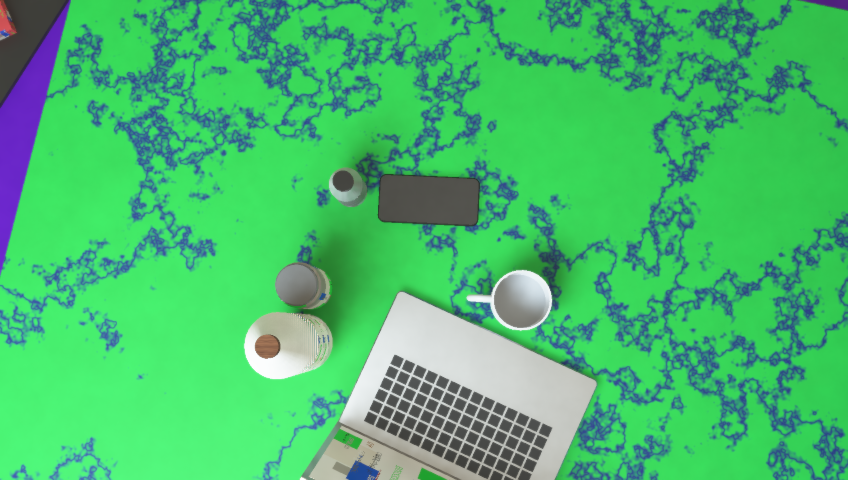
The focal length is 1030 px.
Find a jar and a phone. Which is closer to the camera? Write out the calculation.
Jar: at (303, 286), depth ≈ 144.8 cm
Phone: at (428, 200), depth ≈ 159.7 cm
Comparison: 144.8 < 159.7
Closer to the camera: jar
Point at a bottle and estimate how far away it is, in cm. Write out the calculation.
Location: (287, 344)
Edges: (289, 313), (289, 376)
Apparent span = 376 − 313 = 63 px
Actual span ≈ 8.2 cm
Depth = focal length × actual span ÷ apparent span = 1030 × 8.2 ÷ 63 = 134.1 cm
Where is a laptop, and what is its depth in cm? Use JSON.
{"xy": [452, 405], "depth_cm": 156.6}
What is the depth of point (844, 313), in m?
1.568
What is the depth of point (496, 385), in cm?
156.6
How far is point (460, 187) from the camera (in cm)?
159.7
